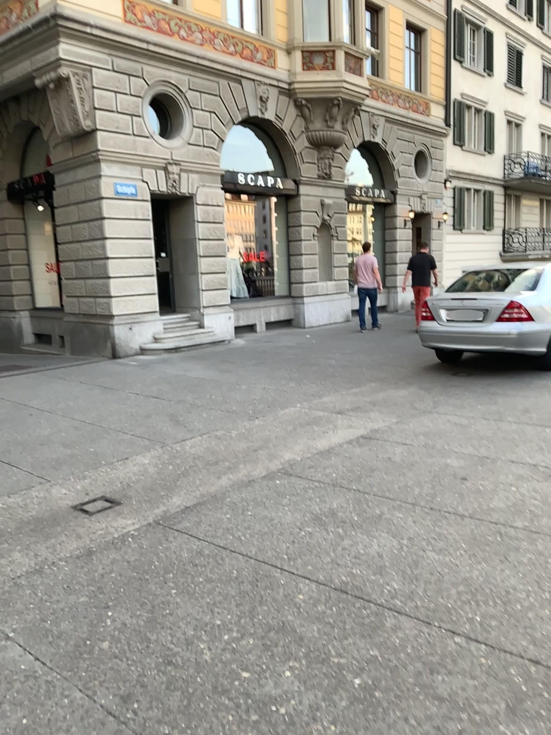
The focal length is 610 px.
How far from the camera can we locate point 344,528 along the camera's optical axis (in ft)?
11.4

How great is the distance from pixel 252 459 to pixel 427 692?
9.37ft

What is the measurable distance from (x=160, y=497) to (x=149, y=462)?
2.68ft

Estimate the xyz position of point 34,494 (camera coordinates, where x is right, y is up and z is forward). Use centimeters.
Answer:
(-171, -91, 433)

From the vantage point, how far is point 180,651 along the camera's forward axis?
241cm

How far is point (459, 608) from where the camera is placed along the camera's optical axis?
2602 millimetres

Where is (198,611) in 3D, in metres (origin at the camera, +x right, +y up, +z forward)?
(-0.35, -1.08, 2.69)

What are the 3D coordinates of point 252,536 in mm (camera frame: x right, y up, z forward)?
(-135, -963, 3438)

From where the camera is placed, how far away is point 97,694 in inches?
86.6

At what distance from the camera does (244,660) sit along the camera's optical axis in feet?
7.66

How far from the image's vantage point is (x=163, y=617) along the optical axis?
267cm

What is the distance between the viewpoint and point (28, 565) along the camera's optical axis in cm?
323

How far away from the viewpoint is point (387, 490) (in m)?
4.02

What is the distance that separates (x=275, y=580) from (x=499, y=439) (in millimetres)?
2766

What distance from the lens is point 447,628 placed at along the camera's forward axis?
2.46 metres

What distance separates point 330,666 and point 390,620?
1.28 feet
